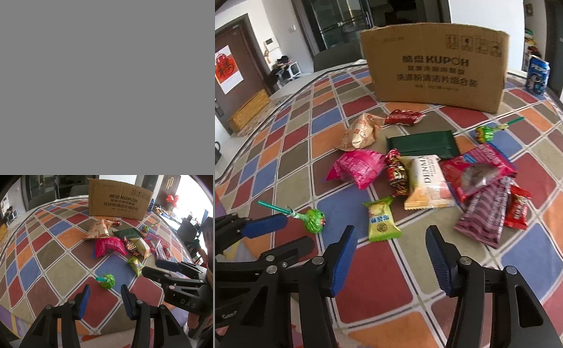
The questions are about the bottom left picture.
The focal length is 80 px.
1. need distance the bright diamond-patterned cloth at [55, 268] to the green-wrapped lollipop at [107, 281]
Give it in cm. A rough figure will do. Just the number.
11
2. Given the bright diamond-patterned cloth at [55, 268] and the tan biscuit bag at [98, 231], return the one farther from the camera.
tan biscuit bag
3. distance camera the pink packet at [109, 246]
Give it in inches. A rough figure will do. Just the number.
6
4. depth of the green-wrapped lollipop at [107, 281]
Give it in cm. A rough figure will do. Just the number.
12
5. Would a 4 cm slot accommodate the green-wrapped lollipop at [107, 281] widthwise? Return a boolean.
True
